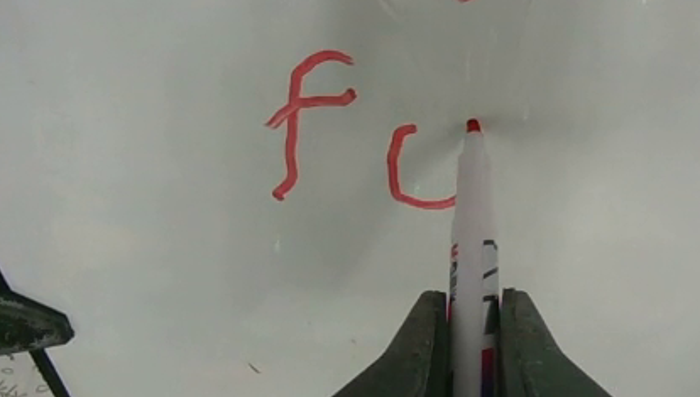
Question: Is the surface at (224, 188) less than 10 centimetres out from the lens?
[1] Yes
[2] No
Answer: 2

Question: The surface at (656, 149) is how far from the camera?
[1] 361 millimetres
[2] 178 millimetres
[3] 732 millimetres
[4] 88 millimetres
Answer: 2

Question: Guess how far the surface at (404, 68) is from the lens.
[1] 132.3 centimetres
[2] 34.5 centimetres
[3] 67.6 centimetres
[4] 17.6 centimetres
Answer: 4

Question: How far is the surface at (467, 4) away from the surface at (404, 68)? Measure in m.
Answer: 0.023 metres

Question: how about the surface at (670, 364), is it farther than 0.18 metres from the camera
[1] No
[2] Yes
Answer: 2

